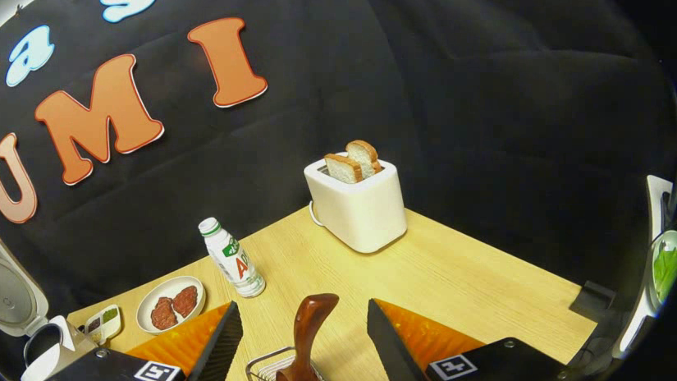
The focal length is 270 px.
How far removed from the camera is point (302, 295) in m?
0.43

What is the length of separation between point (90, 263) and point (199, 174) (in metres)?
0.53

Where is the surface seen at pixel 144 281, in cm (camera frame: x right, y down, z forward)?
(-61.0, 34.0, 63.4)

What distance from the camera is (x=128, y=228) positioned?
22.77 inches

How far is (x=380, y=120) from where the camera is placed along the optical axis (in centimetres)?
84.6

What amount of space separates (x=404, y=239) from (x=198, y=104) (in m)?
0.62

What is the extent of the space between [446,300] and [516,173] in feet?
1.84

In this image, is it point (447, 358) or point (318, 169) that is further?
point (318, 169)

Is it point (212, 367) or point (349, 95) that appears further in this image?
point (349, 95)

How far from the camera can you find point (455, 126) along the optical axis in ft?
2.58

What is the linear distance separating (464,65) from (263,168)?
0.69 m

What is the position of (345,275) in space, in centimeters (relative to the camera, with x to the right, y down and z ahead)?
(1.6, 16.9, 44.5)

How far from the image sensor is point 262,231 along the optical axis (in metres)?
0.68

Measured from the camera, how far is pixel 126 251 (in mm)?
587

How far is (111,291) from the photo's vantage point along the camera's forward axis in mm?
577

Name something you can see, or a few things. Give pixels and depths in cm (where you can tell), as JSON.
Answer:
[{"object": "little dish", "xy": [103, 322], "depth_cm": 39.2}, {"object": "small bottle", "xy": [232, 258], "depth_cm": 40.7}, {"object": "dark wooden spoon", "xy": [303, 346], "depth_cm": 18.3}, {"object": "white toaster", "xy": [358, 208], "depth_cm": 42.5}, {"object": "white rice cooker", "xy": [46, 356]}]

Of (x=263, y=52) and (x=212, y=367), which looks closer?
(x=212, y=367)

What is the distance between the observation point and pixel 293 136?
0.74 m
